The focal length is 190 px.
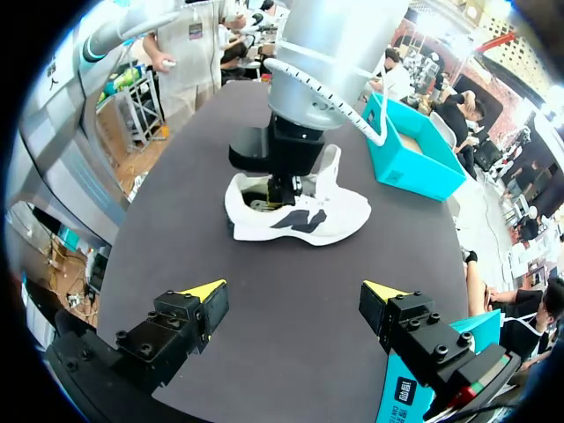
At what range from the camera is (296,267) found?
0.338 m

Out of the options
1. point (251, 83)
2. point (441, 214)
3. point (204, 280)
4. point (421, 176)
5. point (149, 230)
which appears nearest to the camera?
point (204, 280)

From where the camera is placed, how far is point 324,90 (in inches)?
4.94

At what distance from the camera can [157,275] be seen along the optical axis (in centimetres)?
27.9

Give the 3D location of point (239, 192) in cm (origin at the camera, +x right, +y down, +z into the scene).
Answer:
(-9.2, -4.0, 29.8)

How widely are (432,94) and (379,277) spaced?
571.7 cm

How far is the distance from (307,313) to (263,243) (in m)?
0.155

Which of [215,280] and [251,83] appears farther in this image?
[251,83]

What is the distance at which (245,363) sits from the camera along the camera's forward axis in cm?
23.5

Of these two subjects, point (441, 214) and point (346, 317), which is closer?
point (346, 317)

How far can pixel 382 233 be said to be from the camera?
1.323 ft

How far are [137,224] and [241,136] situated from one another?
338 mm

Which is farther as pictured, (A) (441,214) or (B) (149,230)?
(A) (441,214)

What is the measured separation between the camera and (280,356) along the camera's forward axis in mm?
251

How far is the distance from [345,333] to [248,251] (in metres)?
0.241

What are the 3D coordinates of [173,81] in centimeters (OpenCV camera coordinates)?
(-60.8, -67.8, 58.9)

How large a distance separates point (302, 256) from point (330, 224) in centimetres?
8.2

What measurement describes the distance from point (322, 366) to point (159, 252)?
384mm

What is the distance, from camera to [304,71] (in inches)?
4.78

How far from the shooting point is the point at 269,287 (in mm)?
311

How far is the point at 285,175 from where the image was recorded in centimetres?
24.8

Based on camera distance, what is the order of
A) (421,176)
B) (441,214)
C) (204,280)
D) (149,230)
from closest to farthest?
(204,280) → (149,230) → (421,176) → (441,214)

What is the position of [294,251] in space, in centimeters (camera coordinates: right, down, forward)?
(0.0, 6.7, 35.3)
